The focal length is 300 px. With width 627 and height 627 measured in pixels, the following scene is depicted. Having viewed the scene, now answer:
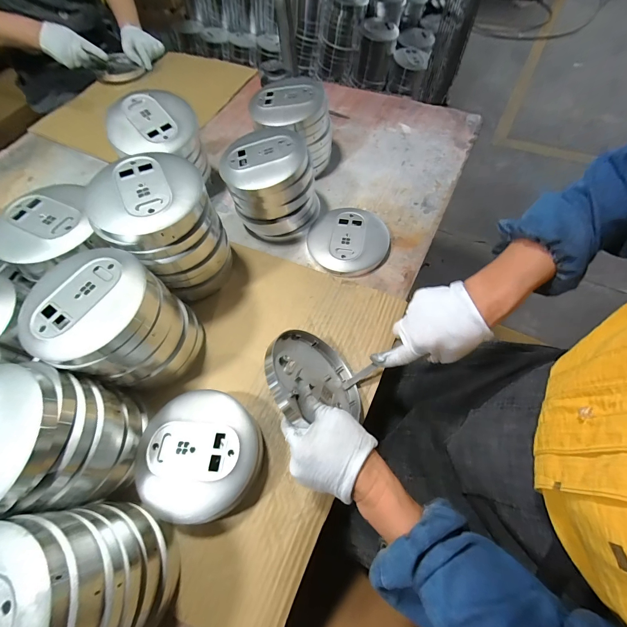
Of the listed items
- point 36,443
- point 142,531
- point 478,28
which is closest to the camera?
point 36,443

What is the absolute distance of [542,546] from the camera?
29.1 cm

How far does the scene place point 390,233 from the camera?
523 millimetres

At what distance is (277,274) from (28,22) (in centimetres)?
90.0

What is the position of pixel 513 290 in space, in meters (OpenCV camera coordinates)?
(0.204, -0.024, 0.309)

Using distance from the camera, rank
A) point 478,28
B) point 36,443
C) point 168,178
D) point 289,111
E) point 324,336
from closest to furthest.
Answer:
1. point 36,443
2. point 168,178
3. point 324,336
4. point 289,111
5. point 478,28

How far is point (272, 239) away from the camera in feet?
1.732

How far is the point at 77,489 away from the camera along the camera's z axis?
1.005 feet

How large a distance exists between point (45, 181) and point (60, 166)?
4.7 cm

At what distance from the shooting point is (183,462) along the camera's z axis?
33.1cm

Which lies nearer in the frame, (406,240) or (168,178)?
(168,178)

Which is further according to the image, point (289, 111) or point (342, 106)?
point (342, 106)

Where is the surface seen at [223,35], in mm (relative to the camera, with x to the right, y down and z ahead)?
(-362, -1115, 1213)

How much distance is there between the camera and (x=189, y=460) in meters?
0.332

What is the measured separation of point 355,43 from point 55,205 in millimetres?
1144

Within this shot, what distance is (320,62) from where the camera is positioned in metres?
1.110

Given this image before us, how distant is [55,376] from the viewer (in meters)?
0.301

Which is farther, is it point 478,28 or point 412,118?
point 478,28

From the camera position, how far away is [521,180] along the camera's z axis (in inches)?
55.89

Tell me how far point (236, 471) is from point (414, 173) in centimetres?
58.9

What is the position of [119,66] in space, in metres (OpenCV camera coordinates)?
(-0.532, -0.679, 0.830)

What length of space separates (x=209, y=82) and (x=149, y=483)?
3.144 feet

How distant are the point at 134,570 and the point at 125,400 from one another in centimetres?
17.8
